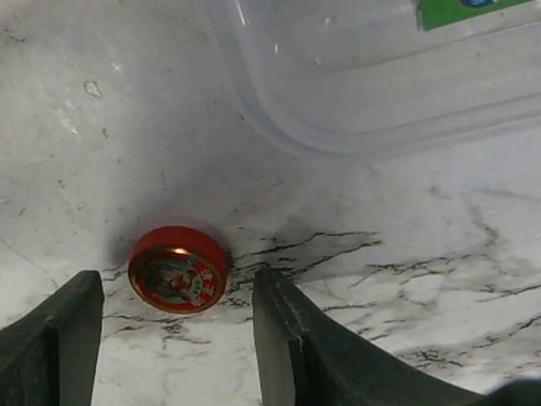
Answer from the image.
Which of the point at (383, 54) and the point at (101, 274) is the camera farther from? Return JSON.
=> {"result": "point at (101, 274)"}
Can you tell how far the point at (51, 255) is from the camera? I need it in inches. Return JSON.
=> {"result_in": 6}
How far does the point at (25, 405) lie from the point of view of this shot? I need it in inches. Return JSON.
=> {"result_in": 3}
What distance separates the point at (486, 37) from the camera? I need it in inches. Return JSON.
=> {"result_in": 4}
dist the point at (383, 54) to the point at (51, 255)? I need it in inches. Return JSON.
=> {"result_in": 4}
